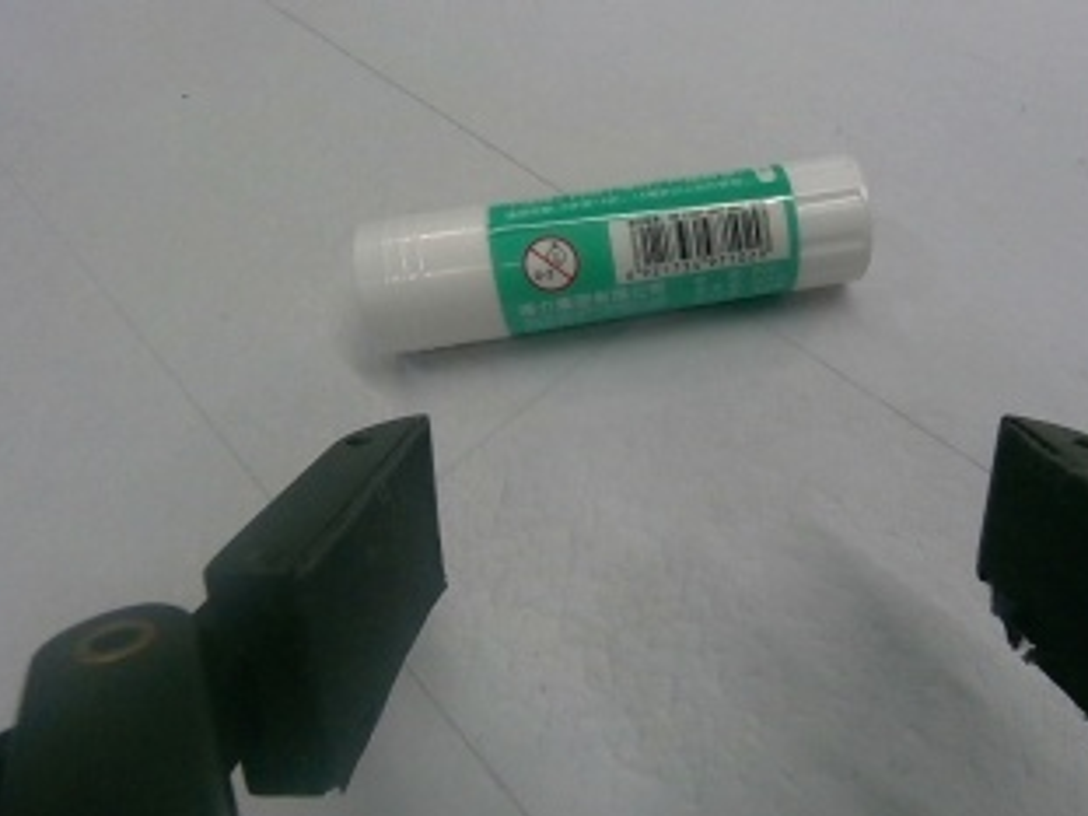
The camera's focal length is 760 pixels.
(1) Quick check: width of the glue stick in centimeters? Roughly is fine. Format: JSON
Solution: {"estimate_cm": 2}
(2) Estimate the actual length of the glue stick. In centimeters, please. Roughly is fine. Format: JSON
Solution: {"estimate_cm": 10}
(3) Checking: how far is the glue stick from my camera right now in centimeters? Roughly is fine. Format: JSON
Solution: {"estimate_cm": 14}
